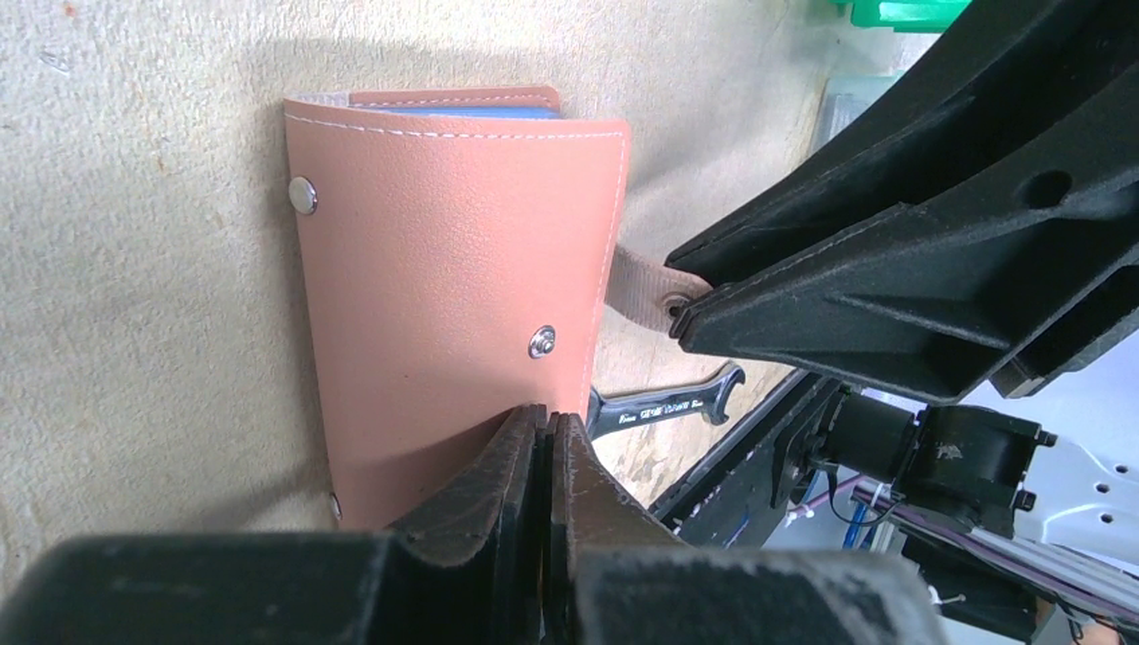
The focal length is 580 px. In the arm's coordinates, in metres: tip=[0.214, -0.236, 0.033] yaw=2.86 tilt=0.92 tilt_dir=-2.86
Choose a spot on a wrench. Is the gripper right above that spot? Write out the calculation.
Wrench: pixel (618, 413)
Going straight down, the gripper lands at: (475, 383)
Offset right in the image: about 0.068 m
Offset up in the image: about -0.040 m
Image right, in the arm's axes = (cos(yaw), sin(yaw)) = (cos(2.86), sin(2.86)) = (-0.961, 0.278)
Image up, in the arm's axes = (-sin(yaw), cos(yaw)) = (-0.278, -0.961)
Move = offset right * image right + offset up * image up = 0.068 * (-0.961, 0.278) + (-0.040) * (-0.278, -0.961) = (-0.054, 0.057) m
Goal = tip + move = (0.214, -0.236) + (-0.054, 0.057) = (0.160, -0.179) m
Length of the move = sqrt((-0.054)^2 + 0.057^2) = 0.079 m
Lined up (within 0.02 m)? 0.079 >= 0.02, so no
